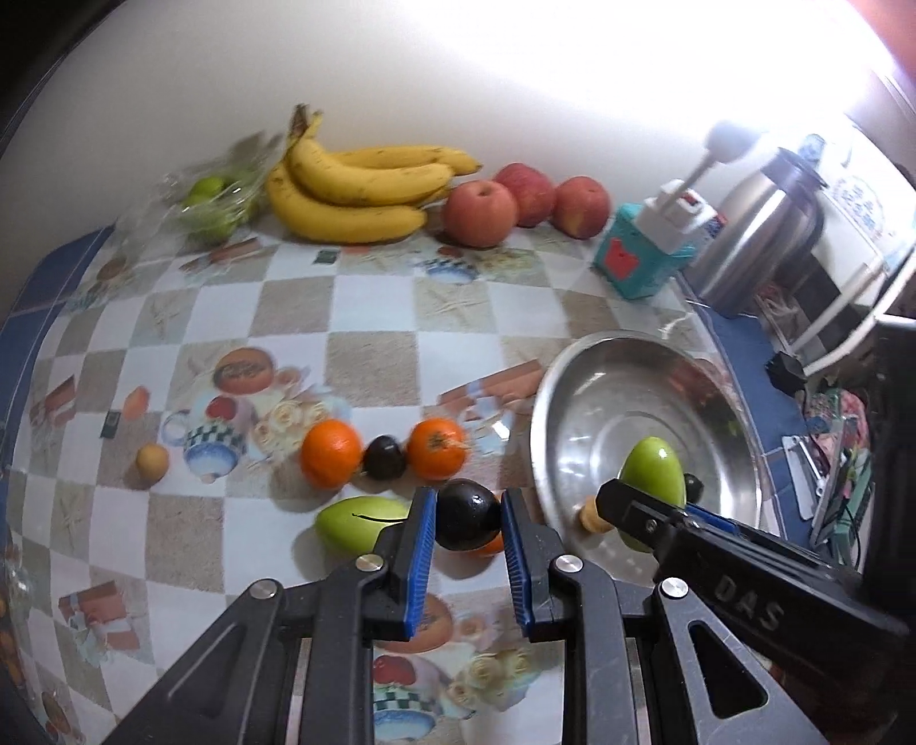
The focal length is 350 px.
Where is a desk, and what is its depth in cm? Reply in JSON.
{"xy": [366, 320], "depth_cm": 26.3}
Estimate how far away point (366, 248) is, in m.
0.306
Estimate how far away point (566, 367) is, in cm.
24.3
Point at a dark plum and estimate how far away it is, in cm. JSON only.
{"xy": [465, 514], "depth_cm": 11.9}
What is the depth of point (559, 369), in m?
0.239
